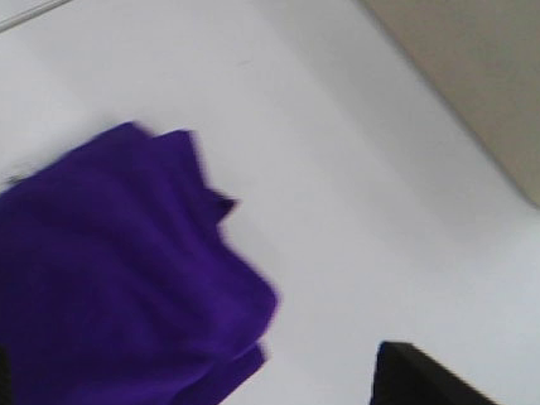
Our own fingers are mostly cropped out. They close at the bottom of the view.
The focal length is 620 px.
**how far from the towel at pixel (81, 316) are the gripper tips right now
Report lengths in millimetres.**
Approx. 188 millimetres

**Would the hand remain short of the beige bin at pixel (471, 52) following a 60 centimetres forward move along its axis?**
No

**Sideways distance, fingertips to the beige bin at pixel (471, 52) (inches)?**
Right: 8.0 inches

